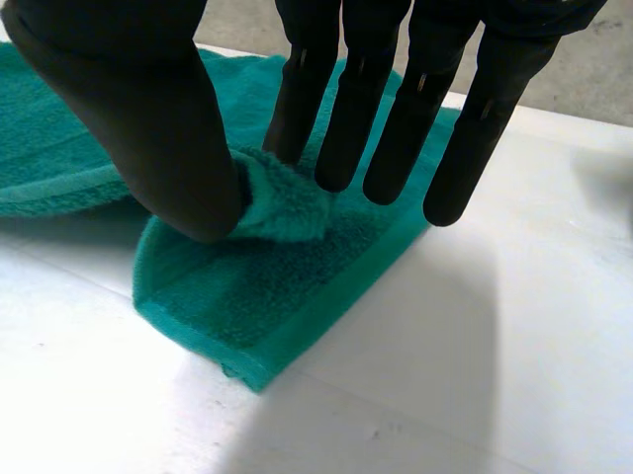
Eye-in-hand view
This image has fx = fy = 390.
Need the closer of pixel (412,285) and pixel (568,460) to the camera.
A) pixel (412,285)
B) pixel (568,460)
Answer: B) pixel (568,460)
If you measured from the camera, would pixel (45,306) or pixel (370,403) be closer?
A) pixel (45,306)
B) pixel (370,403)
Answer: B) pixel (370,403)
Distance, pixel (568,460) to pixel (412,285)?
A) 12 cm
B) 17 cm
C) 8 cm
Answer: C) 8 cm
Camera distance of pixel (28,298)?
A) 21 cm
B) 10 cm
C) 14 cm
D) 7 cm
Answer: C) 14 cm
Am I right that pixel (315,436) is closer to the camera than pixel (139,326), or not?
A) No
B) Yes
Answer: B) Yes
